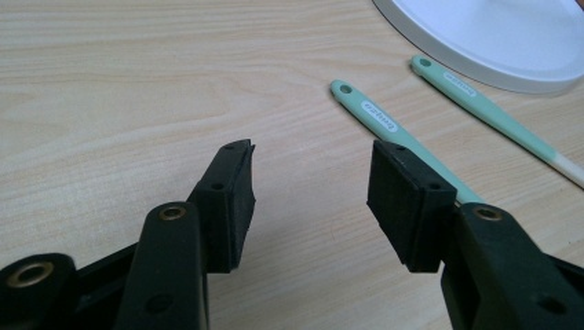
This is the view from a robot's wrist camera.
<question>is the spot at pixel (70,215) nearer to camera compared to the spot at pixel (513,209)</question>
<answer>yes</answer>
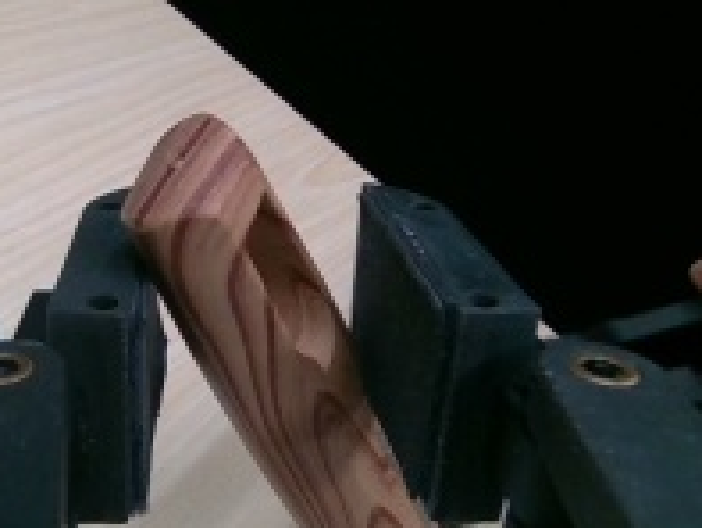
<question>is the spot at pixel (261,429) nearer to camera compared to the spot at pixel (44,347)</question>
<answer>no</answer>
